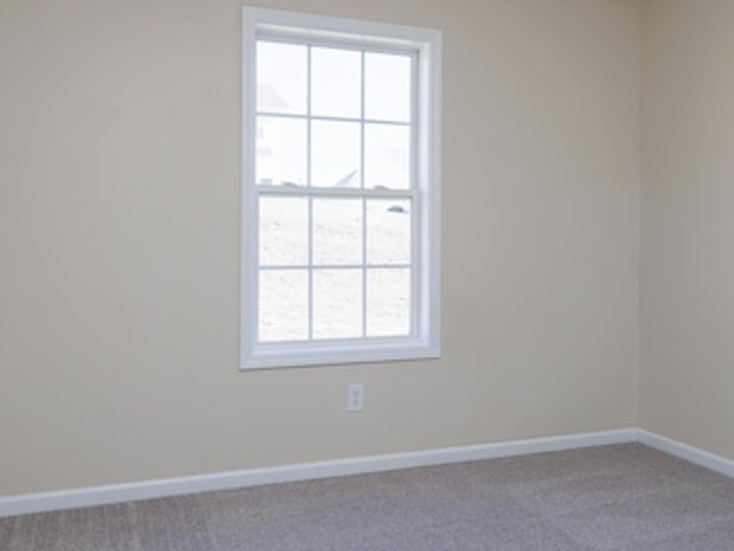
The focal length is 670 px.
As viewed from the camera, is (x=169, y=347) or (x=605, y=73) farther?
(x=605, y=73)

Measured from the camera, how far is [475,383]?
3632mm

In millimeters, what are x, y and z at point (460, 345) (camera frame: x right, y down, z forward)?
(492, 367, 3591)

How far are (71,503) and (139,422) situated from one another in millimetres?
427

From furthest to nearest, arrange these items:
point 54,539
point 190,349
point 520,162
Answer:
point 520,162
point 190,349
point 54,539

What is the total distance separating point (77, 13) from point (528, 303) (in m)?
2.65

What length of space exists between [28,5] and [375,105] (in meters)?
1.64

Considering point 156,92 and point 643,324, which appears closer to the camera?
point 156,92

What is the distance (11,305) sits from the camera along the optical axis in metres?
2.79

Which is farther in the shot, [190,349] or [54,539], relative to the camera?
[190,349]

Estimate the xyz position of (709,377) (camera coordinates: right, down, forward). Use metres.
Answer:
(1.76, 0.52, 3.54)

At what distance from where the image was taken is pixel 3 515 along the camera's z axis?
280 cm

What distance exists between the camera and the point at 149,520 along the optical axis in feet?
9.15

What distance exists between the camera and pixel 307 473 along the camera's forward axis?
329 centimetres

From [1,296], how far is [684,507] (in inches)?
121

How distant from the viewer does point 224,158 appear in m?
3.08

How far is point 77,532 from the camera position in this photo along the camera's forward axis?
105 inches

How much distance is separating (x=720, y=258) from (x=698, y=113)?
0.77m

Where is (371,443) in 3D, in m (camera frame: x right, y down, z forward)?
(0.02, 0.84, 3.43)

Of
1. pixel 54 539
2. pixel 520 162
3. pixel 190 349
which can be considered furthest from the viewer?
pixel 520 162

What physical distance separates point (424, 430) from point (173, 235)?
63.7 inches

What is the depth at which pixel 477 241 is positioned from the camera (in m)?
3.61

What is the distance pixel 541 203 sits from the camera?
12.3 ft
